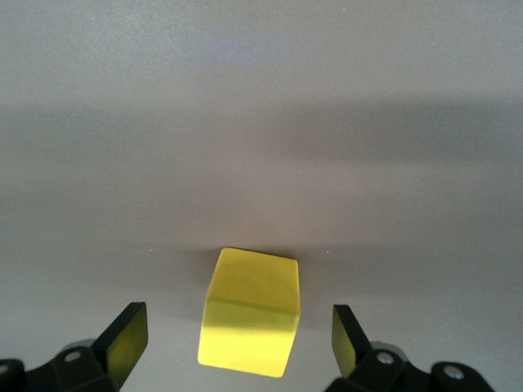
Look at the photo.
Distance of the block from the lens (cm)? Roughly is fine. Digits only.
16
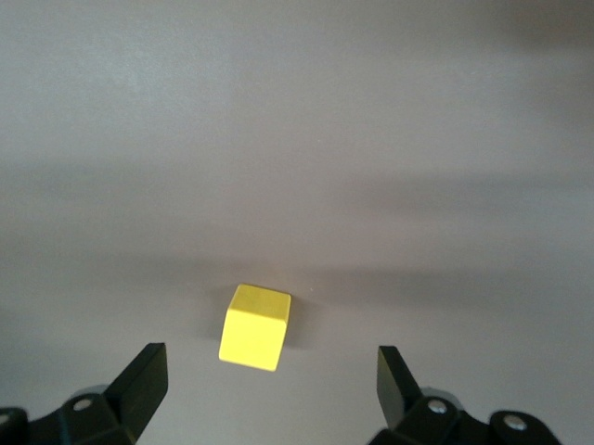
Distance of the block from the lens (cm)? Roughly is fine. Digits only.
29
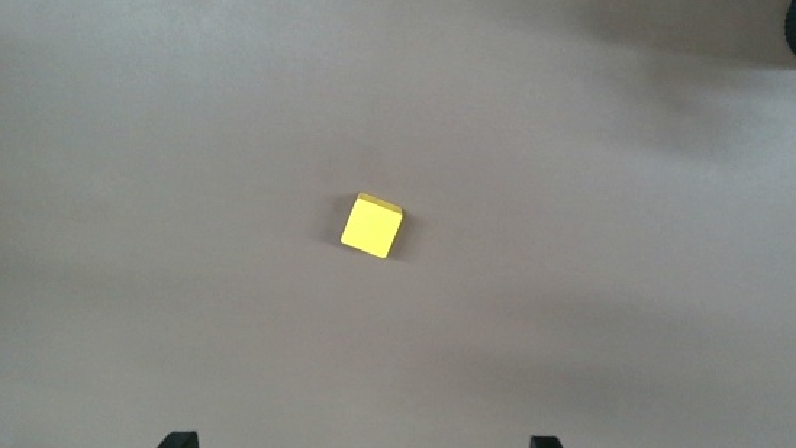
Distance of the block from the lens (cm)? Roughly is fine. Digits only.
57
